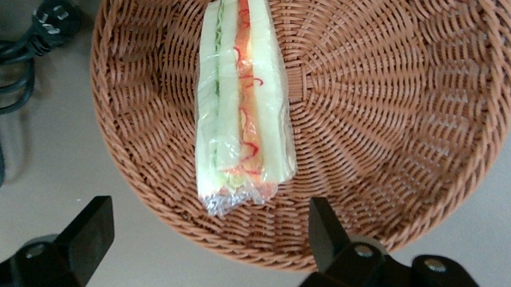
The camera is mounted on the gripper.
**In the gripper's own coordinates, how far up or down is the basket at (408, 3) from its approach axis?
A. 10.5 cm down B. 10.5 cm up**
B. 10.5 cm up

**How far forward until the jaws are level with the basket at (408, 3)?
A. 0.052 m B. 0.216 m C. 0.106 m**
C. 0.106 m

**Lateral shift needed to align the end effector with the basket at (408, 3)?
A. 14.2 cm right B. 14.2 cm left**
A. 14.2 cm right

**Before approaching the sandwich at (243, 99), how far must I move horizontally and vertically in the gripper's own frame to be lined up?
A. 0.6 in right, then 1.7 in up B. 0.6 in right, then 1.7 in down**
A. 0.6 in right, then 1.7 in up

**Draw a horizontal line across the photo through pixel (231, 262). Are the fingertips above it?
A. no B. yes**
B. yes

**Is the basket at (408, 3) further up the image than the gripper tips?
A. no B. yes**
B. yes

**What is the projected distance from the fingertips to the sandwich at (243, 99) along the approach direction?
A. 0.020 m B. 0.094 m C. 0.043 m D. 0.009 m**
C. 0.043 m

